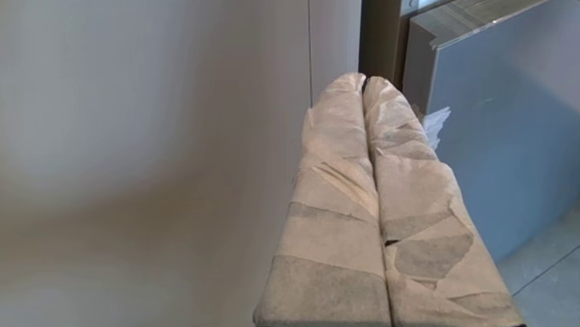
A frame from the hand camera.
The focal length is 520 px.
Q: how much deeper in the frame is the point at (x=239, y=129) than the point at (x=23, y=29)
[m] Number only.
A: 0.20
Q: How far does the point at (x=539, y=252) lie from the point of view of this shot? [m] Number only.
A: 1.24
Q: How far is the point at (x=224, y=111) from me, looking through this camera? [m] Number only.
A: 0.55
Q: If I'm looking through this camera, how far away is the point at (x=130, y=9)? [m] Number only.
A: 0.42
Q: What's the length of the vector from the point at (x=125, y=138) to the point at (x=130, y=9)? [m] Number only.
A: 0.13
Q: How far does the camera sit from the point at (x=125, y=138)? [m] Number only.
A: 0.50
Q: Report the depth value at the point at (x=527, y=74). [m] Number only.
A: 0.67
